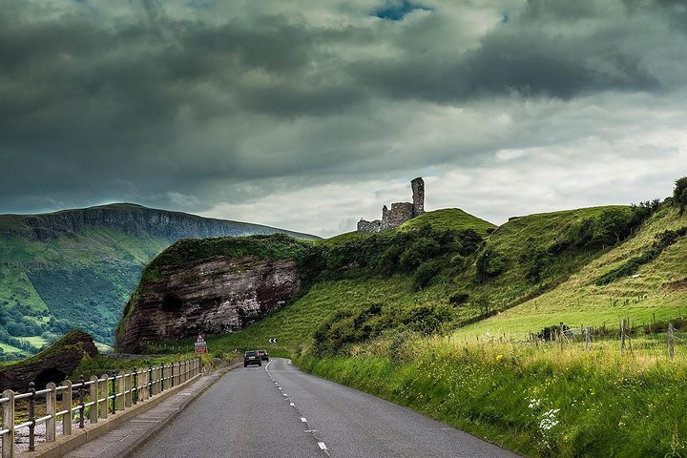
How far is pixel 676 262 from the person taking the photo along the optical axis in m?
76.8

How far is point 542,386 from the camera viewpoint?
1566 cm

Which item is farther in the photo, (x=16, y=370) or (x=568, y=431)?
(x=16, y=370)

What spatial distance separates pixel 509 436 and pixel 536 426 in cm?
82

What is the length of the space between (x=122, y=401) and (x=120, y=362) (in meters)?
56.8

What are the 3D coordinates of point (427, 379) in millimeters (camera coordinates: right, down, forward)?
(2960, 5268, 24031)

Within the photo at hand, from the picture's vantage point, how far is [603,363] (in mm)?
15031

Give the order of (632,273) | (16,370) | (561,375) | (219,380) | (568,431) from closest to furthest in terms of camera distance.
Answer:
(568,431) → (561,375) → (219,380) → (16,370) → (632,273)

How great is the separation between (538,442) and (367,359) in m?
24.0

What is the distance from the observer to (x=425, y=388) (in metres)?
23.7

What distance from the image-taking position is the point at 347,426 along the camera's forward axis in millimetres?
18406

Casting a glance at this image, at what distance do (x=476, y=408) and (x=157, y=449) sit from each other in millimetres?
8135

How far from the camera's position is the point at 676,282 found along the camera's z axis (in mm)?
69375

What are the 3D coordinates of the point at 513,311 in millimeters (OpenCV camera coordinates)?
(19194, 9301, 77250)

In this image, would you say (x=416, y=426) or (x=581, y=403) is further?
(x=416, y=426)

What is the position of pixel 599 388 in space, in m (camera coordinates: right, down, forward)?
(5.13, 3.20, 13.72)

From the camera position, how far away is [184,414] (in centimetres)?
2312

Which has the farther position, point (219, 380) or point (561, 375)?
point (219, 380)

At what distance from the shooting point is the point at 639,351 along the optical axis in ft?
57.2

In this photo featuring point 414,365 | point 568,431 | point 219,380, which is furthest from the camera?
point 219,380

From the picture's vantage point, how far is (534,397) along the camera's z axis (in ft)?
51.0

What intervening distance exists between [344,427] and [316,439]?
2.21 metres

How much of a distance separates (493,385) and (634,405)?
6179mm
